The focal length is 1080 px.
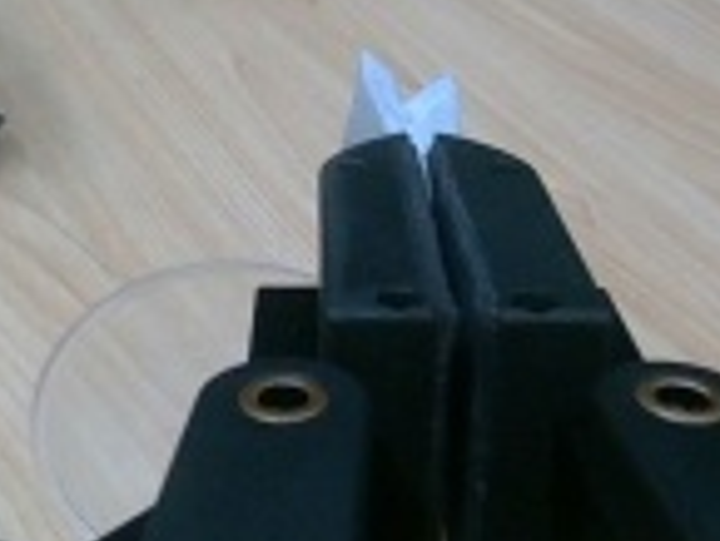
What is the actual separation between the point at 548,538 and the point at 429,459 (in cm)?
1.1

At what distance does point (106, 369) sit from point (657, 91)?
0.296 m

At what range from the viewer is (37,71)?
1.318ft

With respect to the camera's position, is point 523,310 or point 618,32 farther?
point 618,32

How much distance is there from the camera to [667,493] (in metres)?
0.064

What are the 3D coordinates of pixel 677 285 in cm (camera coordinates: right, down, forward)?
(10.4, 0.4, 36.1)

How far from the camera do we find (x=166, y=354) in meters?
0.217

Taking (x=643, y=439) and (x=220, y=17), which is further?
(x=220, y=17)

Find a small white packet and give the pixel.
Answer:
(394, 111)

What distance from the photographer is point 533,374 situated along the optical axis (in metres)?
0.079

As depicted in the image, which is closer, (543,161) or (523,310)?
(523,310)

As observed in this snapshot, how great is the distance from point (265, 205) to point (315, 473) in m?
0.303

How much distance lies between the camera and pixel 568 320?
0.255ft

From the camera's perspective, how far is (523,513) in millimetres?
83

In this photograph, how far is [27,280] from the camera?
1.079ft

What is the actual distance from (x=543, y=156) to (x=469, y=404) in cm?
32.5

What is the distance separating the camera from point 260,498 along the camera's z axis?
6.3 cm

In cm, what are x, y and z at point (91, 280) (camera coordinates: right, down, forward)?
(-8.3, 0.3, 33.2)
